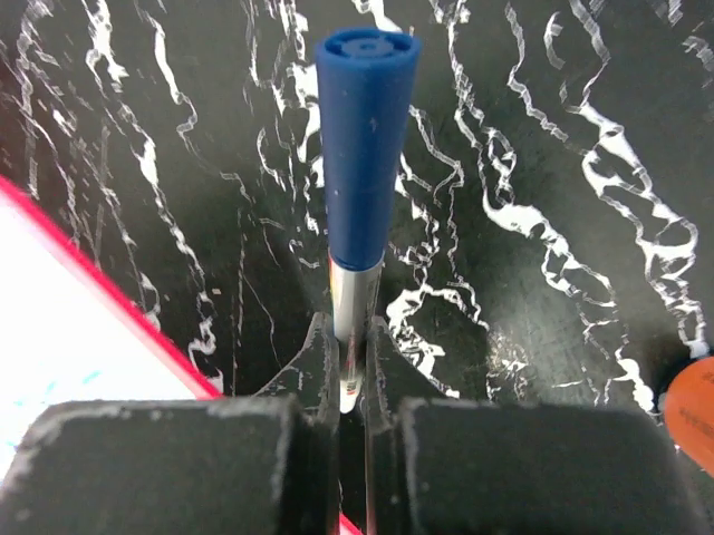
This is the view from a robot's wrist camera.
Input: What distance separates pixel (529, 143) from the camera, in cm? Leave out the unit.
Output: 23.8
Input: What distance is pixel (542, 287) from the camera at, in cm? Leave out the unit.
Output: 23.8
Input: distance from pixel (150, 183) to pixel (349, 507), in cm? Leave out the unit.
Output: 24.9
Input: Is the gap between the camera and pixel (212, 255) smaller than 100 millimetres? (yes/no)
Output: no
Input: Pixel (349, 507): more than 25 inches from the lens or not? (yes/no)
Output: no
